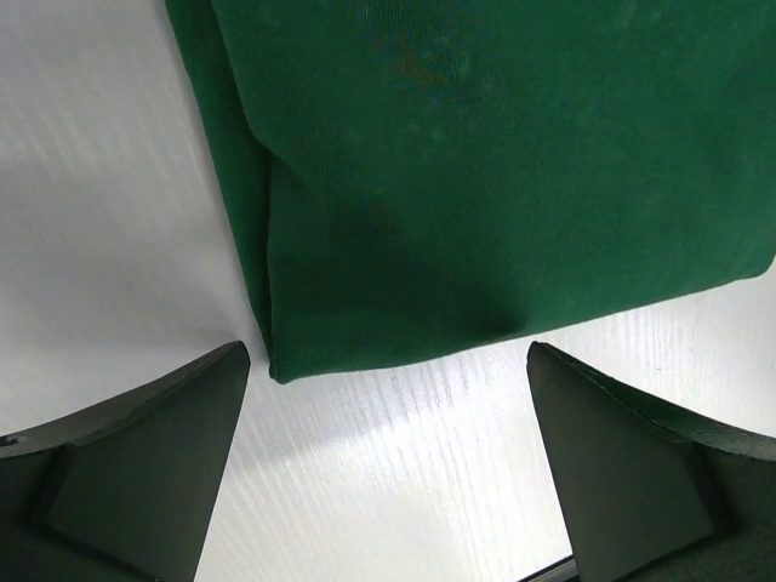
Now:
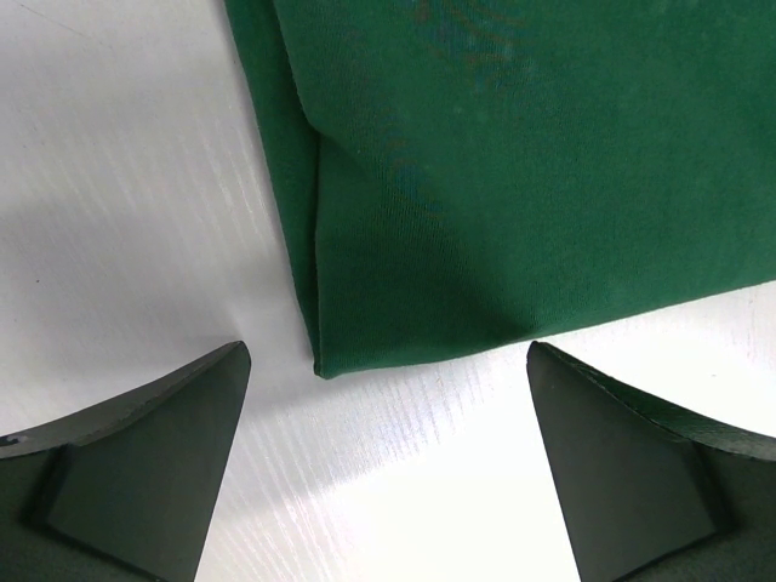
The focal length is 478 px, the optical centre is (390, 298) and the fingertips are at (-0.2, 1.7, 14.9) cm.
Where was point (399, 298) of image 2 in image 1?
[353, 311]
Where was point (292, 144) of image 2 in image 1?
[242, 158]
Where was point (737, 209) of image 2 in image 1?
[686, 225]
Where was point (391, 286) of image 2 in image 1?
[344, 300]
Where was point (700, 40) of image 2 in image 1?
[660, 56]
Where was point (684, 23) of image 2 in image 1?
[646, 38]
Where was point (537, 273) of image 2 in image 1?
[489, 286]
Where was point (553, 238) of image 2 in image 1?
[506, 252]
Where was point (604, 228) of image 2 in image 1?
[557, 243]
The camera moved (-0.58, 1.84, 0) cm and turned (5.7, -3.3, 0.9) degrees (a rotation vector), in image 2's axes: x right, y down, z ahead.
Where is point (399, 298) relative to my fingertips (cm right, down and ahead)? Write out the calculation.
Match in image 1: (353, 311)
Lens distortion: small
With the camera's turn undone = (353, 311) rotated by (-5.7, 3.3, -0.9) degrees = (381, 359)
Parallax in y = 359 - 298 = 61 px
Pixels from centre = 359 - 298 = 61 px
Depth = (focal length × move down - pixels from centre × move ahead) / parallax = (478 × 1.84 - 61 × 0) / 61 = (879.52 - 0) / 61 = 879.52 / 61 = 14.4 cm
Right of the camera = (x - centre x) × depth / focal length = (399 - 390) × 14.4 / 478 = 0.3 cm
Down from the camera = (y - centre y) × depth / focal length = (298 - 298) × 14.4 / 478 = 0.0 cm
Offset = (right, down, depth) - fingertips = (0.3, 0.0, 14.4) - (-0.2, 1.7, 14.9) = (0.5, -1.7, -0.5) cm
Would the fingertips close on that exact spot? maybe
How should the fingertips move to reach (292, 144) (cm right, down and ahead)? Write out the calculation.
Match in image 1: (242, 158)
Lens distortion: small
With the camera's turn undone = (242, 158) rotated by (-5.7, 3.3, -0.9) degrees = (273, 212)
Parallax in y = 212 - 144 = 68 px
Pixels from centre = 212 - 298 = -86 px
Depth = (focal length × move down - pixels from centre × move ahead) / parallax = (478 × 1.84 - (-86) × 0) / 68 = (879.52 - 0) / 68 = 879.52 / 68 = 12.9 cm
Right of the camera = (x - centre x) × depth / focal length = (292 - 390) × 12.9 / 478 = -2.6 cm
Down from the camera = (y - centre y) × depth / focal length = (144 - 298) × 12.9 / 478 = -4.2 cm
Offset = (right, down, depth) - fingertips = (-2.6, -4.2, 12.9) - (-0.2, 1.7, 14.9) = (-2.4, -5.9, -2.0) cm
Would the fingertips close on that exact spot? no
